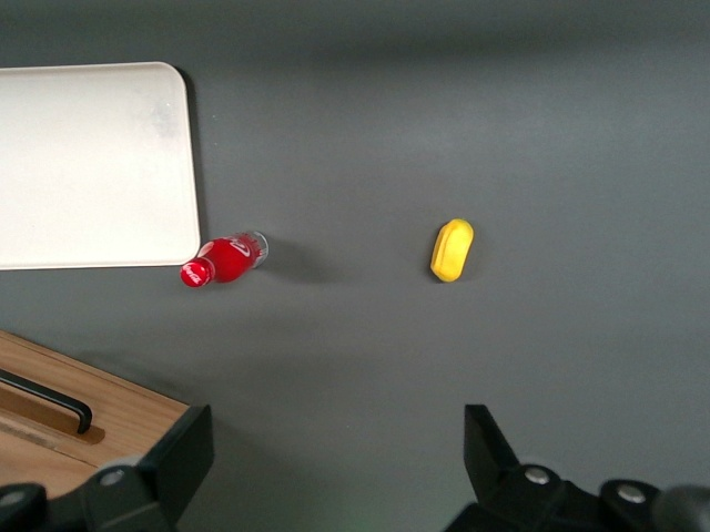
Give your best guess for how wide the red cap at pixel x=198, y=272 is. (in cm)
~3.0 centimetres
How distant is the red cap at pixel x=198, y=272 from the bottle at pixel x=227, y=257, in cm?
~5.5 centimetres
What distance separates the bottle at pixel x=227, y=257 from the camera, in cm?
~47.2 centimetres
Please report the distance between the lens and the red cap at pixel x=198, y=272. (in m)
~0.421 metres
